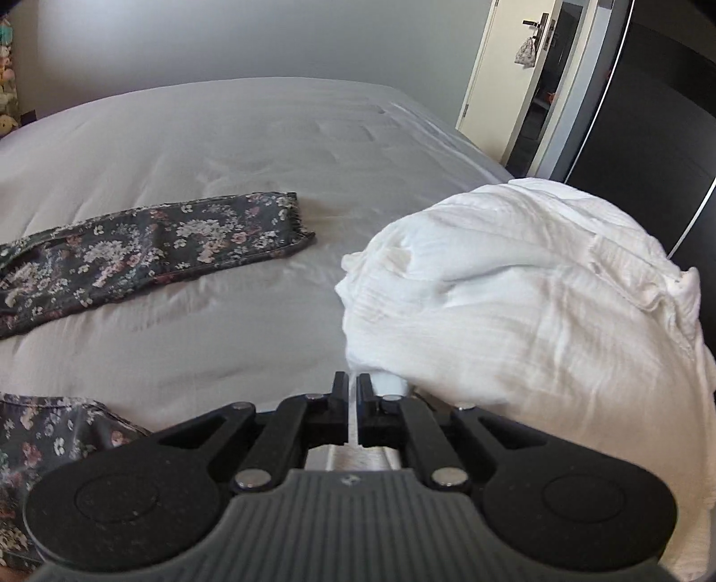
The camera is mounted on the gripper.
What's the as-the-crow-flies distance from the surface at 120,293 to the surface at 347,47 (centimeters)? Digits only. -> 209.8
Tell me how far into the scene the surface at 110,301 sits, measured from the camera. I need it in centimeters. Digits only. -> 31.2
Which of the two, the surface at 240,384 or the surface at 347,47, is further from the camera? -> surface at 347,47
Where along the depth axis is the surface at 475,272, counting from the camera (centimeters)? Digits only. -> 24.1
